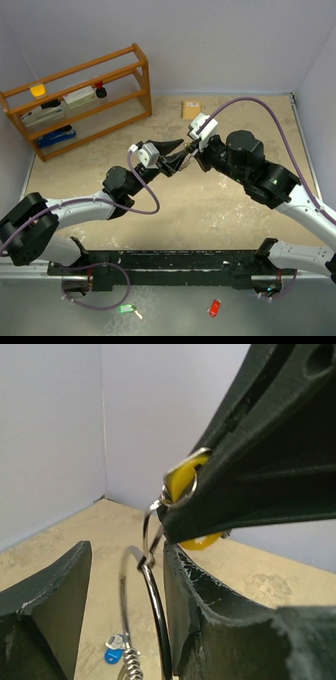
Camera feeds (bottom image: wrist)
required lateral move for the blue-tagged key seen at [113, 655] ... left
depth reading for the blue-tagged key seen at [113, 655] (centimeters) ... 42.1
